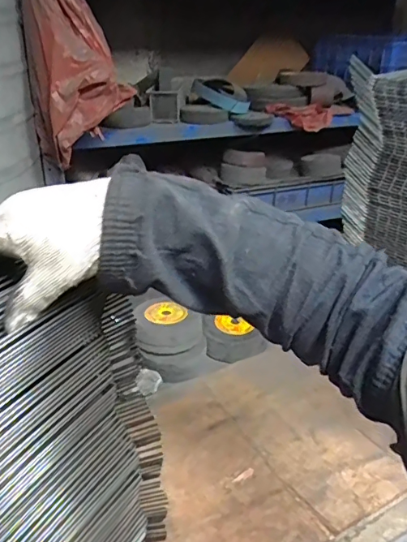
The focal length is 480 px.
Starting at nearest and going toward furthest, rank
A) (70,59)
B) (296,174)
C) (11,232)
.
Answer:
(11,232)
(70,59)
(296,174)

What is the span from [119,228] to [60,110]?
1270 millimetres

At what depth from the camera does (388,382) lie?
0.35 metres

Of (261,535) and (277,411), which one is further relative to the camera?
(277,411)

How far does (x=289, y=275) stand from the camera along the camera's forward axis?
0.38m

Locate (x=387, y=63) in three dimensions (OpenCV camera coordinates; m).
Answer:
(0.806, -0.906, 2.105)

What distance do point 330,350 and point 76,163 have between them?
1.87 metres

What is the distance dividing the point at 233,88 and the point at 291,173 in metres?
0.48

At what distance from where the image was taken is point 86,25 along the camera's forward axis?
1467 millimetres

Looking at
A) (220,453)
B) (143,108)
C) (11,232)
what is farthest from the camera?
(143,108)

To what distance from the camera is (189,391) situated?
0.91 m

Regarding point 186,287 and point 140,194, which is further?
point 186,287

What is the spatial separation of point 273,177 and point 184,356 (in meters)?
1.39

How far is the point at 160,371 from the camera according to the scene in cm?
92.7

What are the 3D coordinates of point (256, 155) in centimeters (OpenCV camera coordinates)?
(23.1, -50.3, 209.3)

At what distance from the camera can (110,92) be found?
1.46 m

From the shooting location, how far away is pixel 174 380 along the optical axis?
36.83 inches

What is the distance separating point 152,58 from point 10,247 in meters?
2.19

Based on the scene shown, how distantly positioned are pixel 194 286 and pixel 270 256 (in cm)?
7.3

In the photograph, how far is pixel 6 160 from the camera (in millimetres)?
1440

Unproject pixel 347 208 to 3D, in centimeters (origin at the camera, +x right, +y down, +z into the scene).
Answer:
(24.9, -10.8, 84.1)

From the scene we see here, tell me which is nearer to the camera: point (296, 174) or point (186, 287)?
point (186, 287)

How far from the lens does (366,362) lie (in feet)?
1.23
